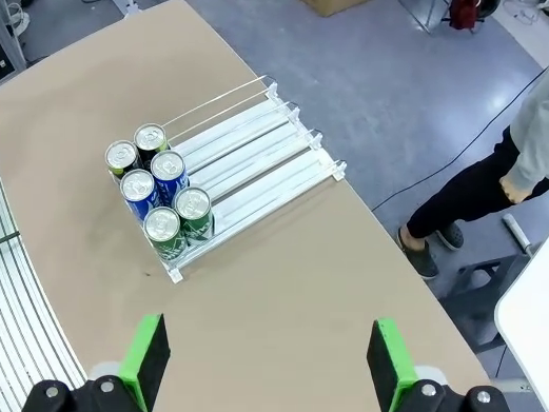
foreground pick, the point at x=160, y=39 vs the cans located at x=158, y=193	the cans located at x=158, y=193
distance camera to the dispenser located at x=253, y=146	73.3 centimeters
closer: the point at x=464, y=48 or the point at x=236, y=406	the point at x=236, y=406
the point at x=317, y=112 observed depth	189.7 centimeters
